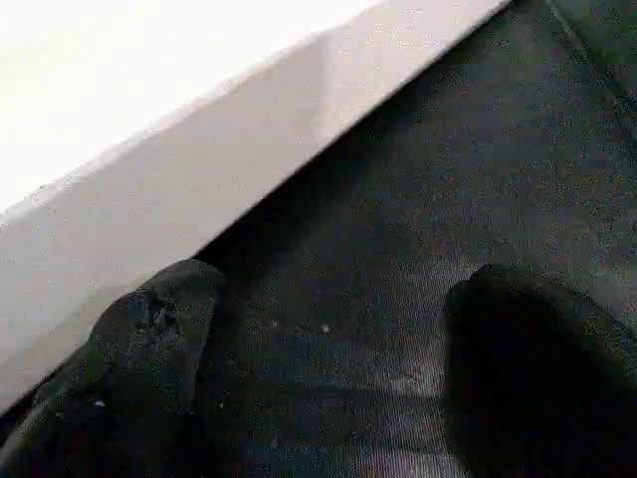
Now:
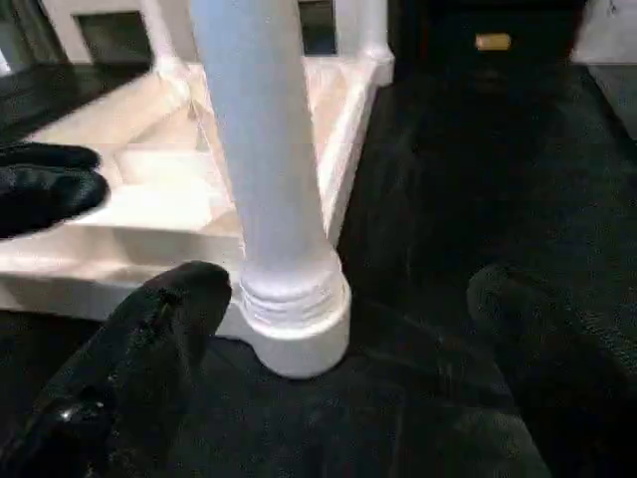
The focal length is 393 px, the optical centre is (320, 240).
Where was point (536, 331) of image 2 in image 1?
on the gripper
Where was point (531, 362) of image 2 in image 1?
on the gripper
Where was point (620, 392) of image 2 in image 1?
on the gripper
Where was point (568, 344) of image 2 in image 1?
on the gripper
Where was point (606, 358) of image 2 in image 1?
on the gripper
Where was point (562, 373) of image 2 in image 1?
on the gripper
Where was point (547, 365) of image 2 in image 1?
on the gripper
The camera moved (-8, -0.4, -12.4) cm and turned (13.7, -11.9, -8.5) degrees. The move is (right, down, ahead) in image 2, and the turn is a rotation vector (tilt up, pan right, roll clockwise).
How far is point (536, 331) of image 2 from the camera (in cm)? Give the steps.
In image 1: it moves with the camera, so can't triangulate
Estimated depth ~ 7.2 cm
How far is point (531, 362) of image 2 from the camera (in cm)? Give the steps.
In image 1: it moves with the camera, so can't triangulate
Estimated depth ~ 7.4 cm
